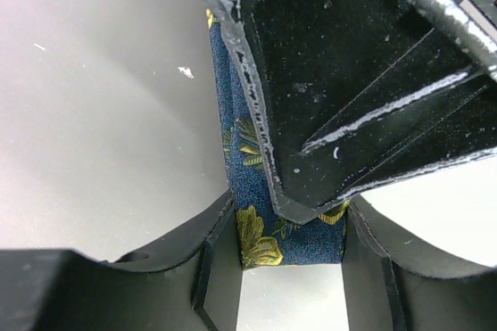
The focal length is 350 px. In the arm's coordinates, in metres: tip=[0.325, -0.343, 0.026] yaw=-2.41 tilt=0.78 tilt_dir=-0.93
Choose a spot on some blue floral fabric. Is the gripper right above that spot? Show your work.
Blue floral fabric: at (272, 240)
Where the gripper would land: (292, 191)
Offset right in the picture ≈ -0.010 m
Offset up in the picture ≈ -0.011 m
Picture right, in the arm's axes = (cos(yaw), sin(yaw)) = (cos(-2.41), sin(-2.41)) = (-0.744, -0.668)
Picture up, in the arm's axes = (-sin(yaw), cos(yaw)) = (0.668, -0.744)
Move = offset right · picture right + offset up · picture up = -0.010 · (-0.744, -0.668) + (-0.011) · (0.668, -0.744) = (0.000, 0.015) m
New position = tip + move = (0.325, -0.343) + (0.000, 0.015) = (0.325, -0.328) m
Length of the move = √(0.000² + 0.015²) = 0.015 m
Lined up (within 0.02 m)? 0.015 < 0.02, so yes
